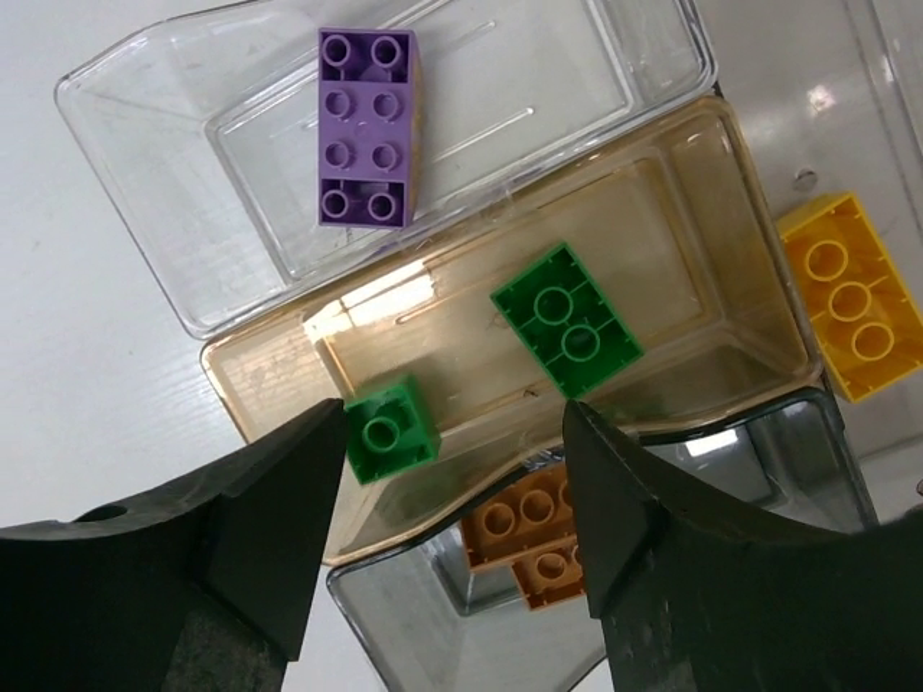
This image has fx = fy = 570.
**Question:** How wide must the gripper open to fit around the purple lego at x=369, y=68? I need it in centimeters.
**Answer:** 3.3 cm

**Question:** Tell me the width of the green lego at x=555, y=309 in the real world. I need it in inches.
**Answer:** 1.2 in

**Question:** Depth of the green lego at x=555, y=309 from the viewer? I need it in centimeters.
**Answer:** 19.5 cm

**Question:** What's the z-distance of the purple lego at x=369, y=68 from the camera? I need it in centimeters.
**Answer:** 18.6 cm

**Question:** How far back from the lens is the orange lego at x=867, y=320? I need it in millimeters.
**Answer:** 186 mm

